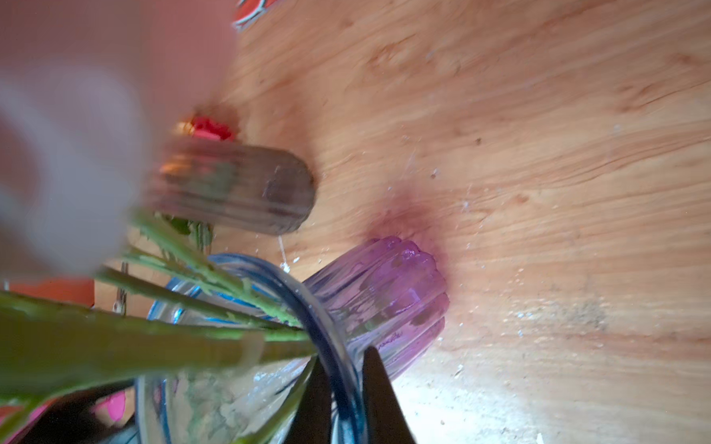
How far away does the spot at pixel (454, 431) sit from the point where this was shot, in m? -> 0.266 m.
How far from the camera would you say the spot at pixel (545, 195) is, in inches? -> 9.3 in.
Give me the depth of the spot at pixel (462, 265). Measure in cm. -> 26.5 cm.
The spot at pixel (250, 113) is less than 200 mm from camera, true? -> No.
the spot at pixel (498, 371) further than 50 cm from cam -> No.
